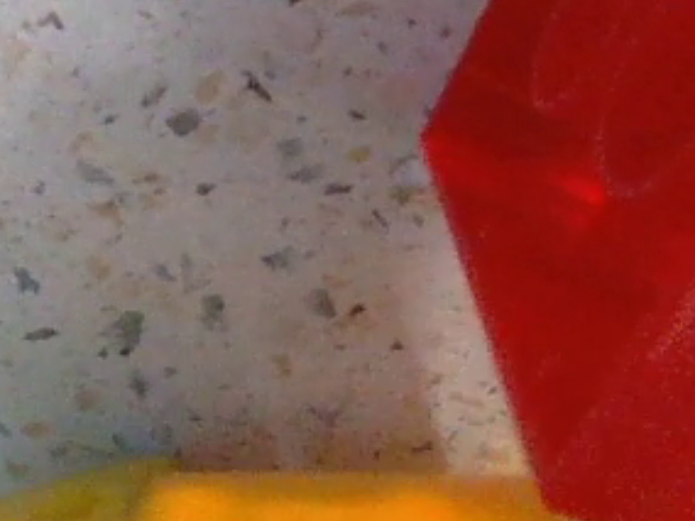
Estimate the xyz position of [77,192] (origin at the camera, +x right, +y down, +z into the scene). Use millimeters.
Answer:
(-23, -6, 81)

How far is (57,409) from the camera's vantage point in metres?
0.090

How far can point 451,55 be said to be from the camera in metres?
0.077

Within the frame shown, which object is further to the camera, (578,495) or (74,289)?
(74,289)

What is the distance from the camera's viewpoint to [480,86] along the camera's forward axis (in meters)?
0.069

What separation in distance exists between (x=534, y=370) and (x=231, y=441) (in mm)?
53

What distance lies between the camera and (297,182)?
0.082 metres

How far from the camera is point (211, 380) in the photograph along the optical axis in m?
0.089

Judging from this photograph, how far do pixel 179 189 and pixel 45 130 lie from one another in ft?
0.040

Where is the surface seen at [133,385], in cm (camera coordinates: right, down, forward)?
(-2.0, 1.1, 8.9)

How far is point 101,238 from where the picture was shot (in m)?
0.083

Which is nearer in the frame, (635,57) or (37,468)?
(635,57)

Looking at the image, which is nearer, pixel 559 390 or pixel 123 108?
pixel 559 390

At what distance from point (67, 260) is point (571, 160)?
0.050m

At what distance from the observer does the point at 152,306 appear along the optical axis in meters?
0.086

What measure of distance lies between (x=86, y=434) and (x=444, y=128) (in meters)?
0.045

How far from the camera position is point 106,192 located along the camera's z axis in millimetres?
81

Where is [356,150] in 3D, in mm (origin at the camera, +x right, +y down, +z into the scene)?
(1, -9, 80)

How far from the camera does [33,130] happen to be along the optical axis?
3.11 inches
